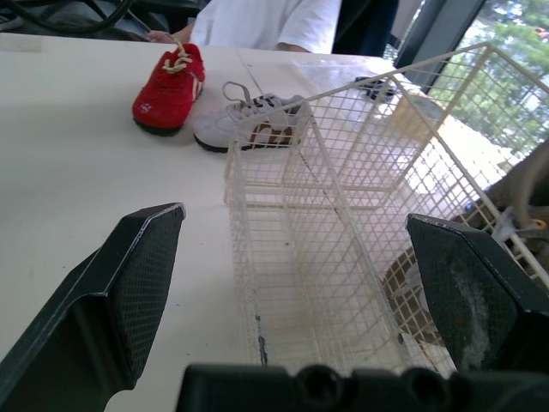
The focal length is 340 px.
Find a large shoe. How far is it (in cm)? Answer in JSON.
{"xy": [163, 105], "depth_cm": 43.6}
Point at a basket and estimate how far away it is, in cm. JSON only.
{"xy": [288, 218], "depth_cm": 37.7}
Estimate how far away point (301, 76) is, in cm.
63.4
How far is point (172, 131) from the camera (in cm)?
44.6
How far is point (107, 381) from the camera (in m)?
0.06
